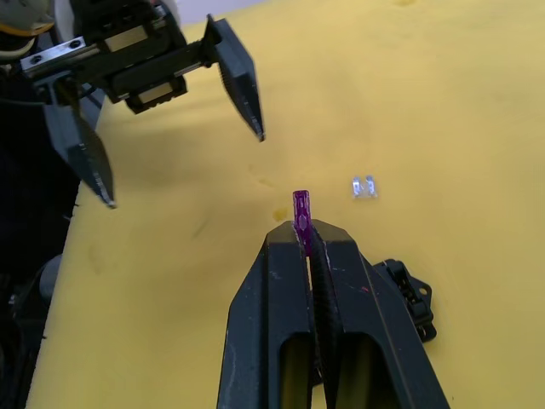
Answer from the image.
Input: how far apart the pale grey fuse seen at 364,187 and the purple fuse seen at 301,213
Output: 16.8 cm.
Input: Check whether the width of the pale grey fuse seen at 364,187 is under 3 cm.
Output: Yes.
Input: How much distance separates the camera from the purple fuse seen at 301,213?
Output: 10.0 cm.
